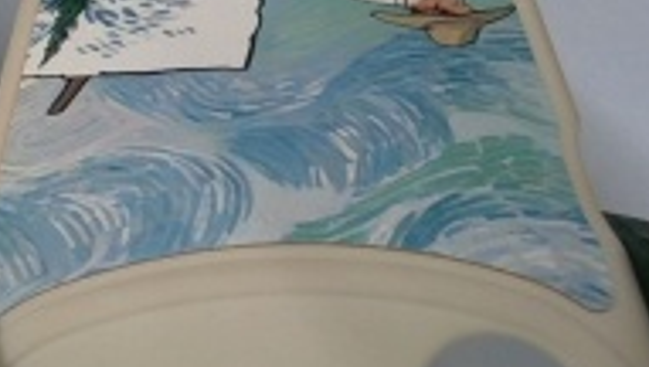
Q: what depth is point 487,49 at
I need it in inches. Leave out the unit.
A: 4.0
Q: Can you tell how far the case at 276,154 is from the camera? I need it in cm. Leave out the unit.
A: 9.1
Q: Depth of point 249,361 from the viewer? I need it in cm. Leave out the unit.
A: 7.6
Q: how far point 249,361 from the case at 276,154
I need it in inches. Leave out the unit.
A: 1.0
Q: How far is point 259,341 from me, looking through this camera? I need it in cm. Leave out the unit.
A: 7.7
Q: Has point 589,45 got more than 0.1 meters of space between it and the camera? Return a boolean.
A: True
